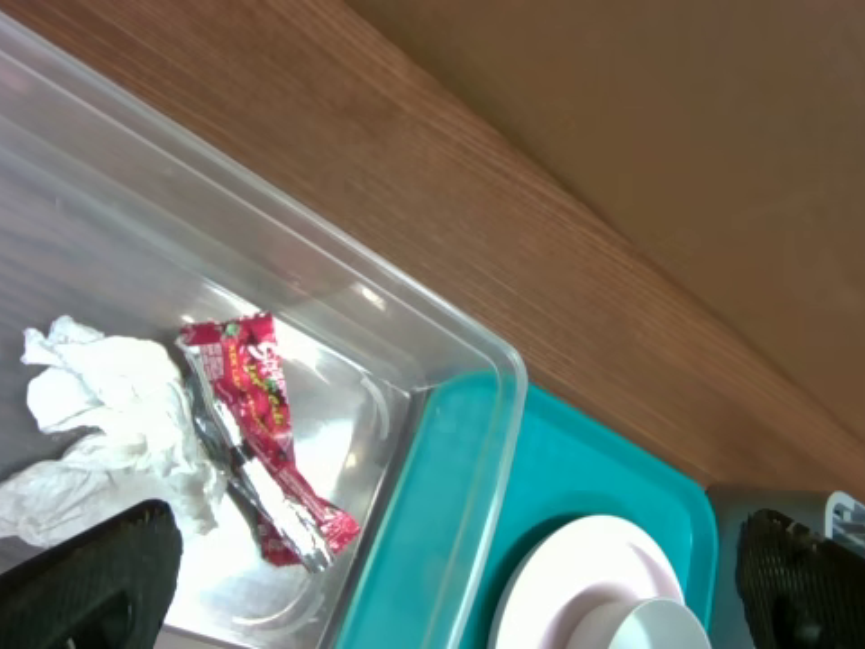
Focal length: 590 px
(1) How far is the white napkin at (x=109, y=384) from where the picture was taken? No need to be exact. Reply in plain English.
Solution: 27 cm or so.
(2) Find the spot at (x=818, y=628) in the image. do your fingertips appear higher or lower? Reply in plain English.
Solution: The fingertips are higher in the image.
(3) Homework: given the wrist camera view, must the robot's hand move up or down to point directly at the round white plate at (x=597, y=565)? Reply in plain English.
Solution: Down, in the camera frame.
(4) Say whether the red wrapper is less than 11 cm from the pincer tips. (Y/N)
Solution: N
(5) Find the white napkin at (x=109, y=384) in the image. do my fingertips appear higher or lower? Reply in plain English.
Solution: The fingertips are lower in the image.
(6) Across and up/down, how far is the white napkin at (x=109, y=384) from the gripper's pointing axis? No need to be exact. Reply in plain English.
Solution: It's 16 cm to the left and 7 cm down in the gripper's frame.
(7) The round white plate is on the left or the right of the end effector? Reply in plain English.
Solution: Confirmed: right.
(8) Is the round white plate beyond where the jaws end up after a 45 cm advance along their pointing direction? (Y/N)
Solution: N
